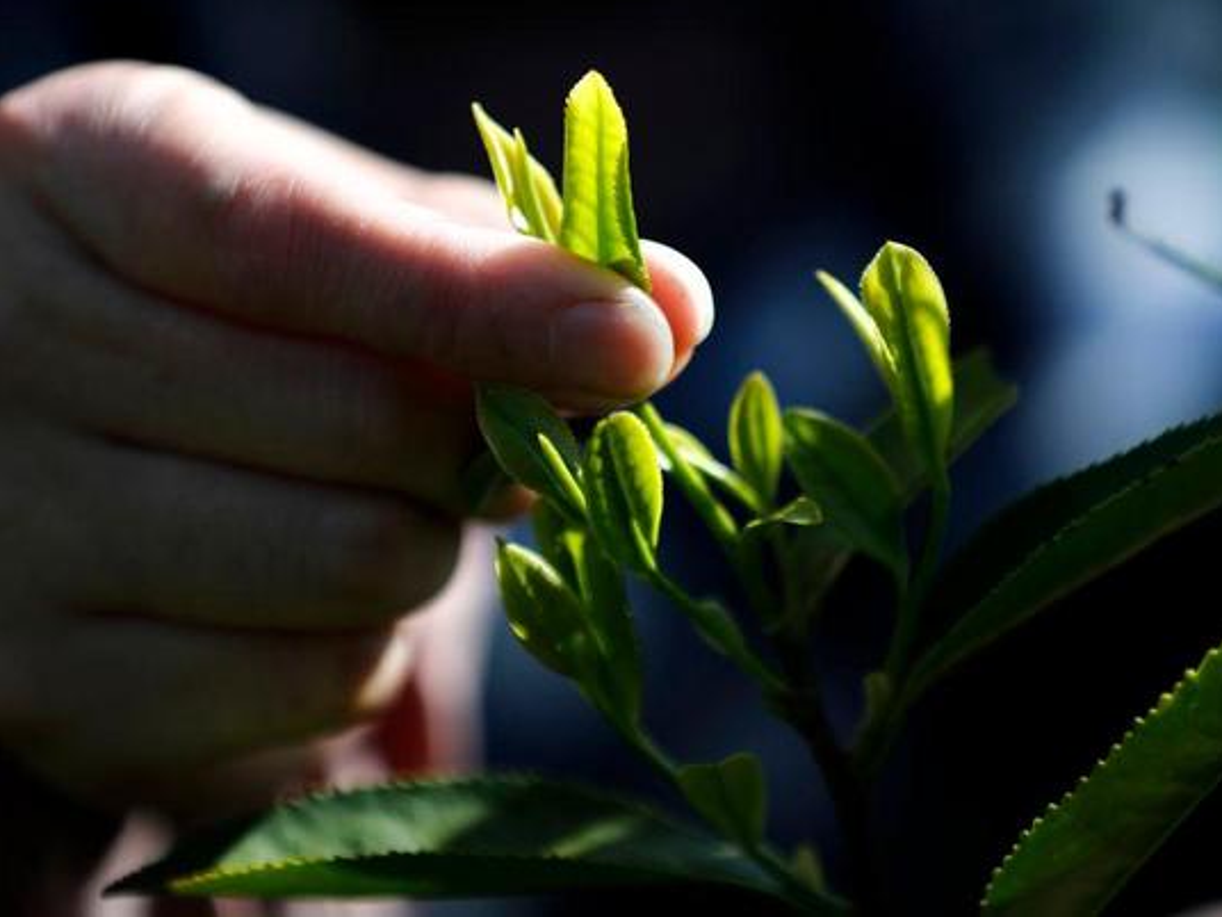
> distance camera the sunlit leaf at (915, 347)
Depth: 310 millimetres.
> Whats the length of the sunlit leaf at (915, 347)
About 27 millimetres.
